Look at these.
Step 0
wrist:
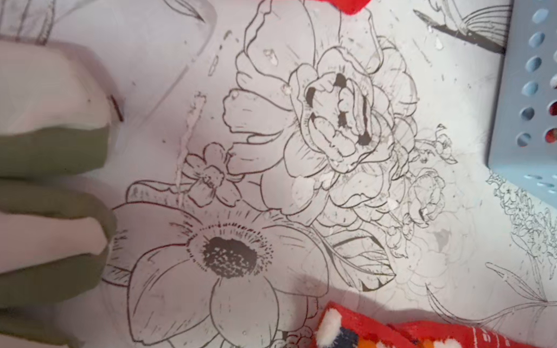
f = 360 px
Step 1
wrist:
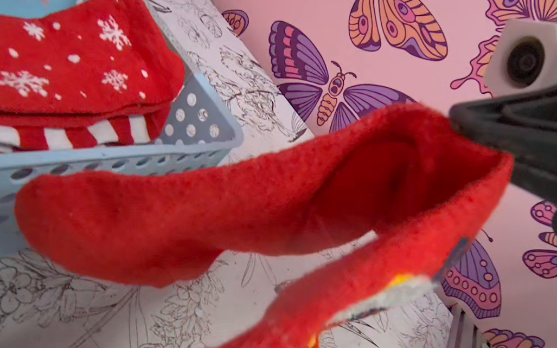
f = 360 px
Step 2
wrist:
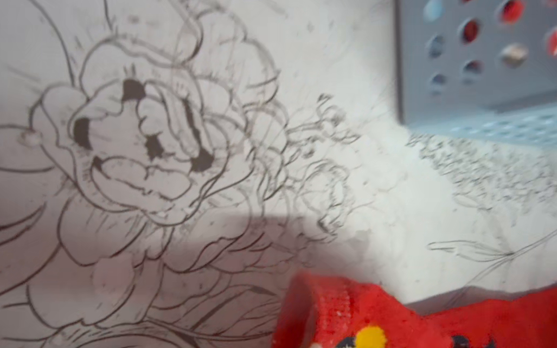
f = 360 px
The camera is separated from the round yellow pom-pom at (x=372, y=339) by 0.115 meters.
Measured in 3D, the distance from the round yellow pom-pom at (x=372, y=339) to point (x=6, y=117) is 0.122 meters.
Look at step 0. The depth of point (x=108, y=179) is 0.131 meters.
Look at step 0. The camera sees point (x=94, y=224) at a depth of 0.114 meters.
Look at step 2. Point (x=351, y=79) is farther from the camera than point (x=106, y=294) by 0.053 meters.
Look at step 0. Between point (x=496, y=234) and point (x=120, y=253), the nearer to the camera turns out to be point (x=120, y=253).
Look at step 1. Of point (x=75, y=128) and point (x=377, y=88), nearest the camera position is point (x=75, y=128).
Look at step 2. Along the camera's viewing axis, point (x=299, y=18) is 0.152 meters out.
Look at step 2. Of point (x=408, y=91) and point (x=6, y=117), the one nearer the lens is point (x=6, y=117).
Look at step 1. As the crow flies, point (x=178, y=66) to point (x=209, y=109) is 0.034 meters.
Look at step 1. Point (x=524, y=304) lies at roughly 0.513 meters from the camera.
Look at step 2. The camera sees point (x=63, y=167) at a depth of 0.109 meters.
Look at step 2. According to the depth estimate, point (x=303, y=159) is 0.148 meters from the camera.
